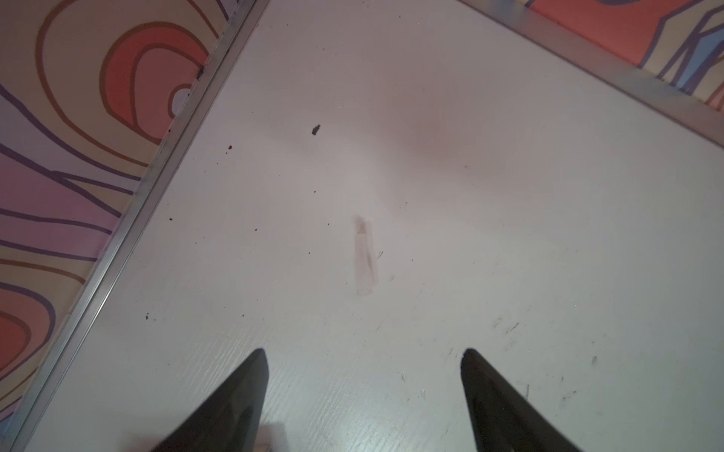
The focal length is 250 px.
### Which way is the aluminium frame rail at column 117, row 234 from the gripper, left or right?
left

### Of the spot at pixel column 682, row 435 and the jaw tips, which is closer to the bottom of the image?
the spot at pixel column 682, row 435

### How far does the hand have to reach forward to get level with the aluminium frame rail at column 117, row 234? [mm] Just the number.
153

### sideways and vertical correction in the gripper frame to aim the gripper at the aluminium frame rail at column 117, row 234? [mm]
240 left, then 34 down

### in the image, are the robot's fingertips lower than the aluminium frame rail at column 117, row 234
yes

